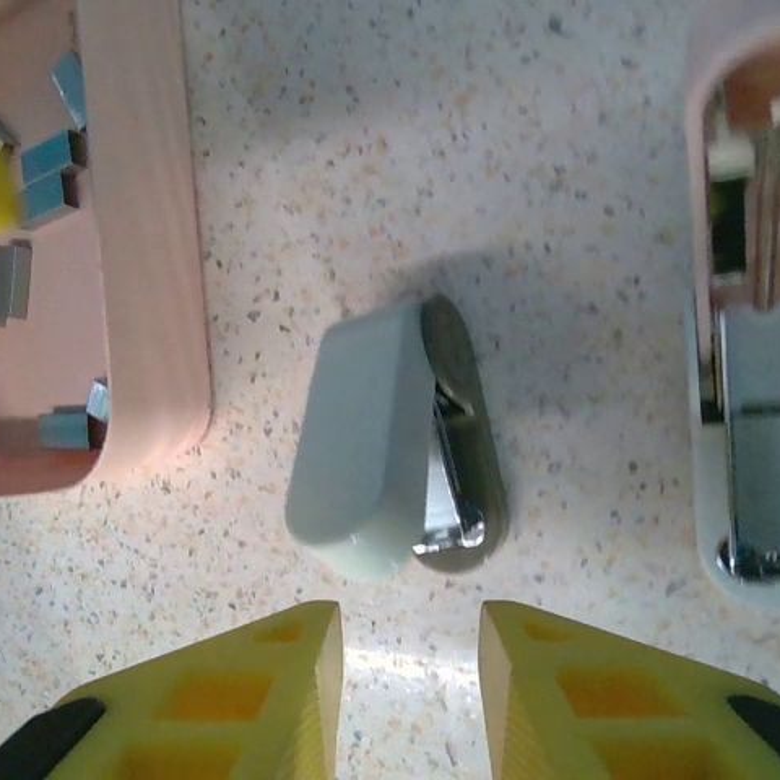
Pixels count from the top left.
> to point at the staples at (47, 199) how must the gripper move in left right and up down
(Unit: inches)
4.9in to the left, 1.5in up
> Does the direction the gripper faces take it within 1in of the pink stapler at (774, 327)?
no
> In the wrist view, how should the gripper be shifted to sit in line with the grey stapler at (368, 433)? (Unit: inches)
0.3in to the left, 0.6in up
> Relative to the gripper, how far over to the left or right is the pink tray at (147, 246)? (Unit: inches)
2.8in to the left
